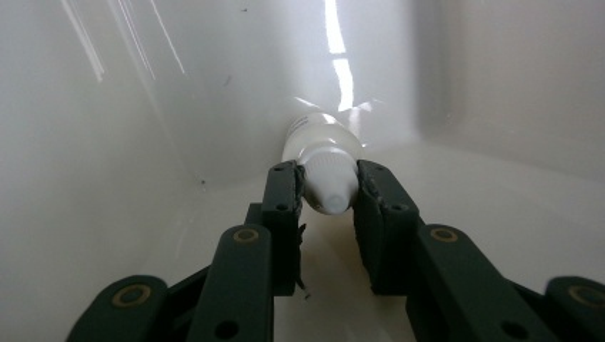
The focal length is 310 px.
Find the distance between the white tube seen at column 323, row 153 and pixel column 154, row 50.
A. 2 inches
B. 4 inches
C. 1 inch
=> B
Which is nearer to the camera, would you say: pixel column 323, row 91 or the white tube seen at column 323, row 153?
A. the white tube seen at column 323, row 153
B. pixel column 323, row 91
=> A
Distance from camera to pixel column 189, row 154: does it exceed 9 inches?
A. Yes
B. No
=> B
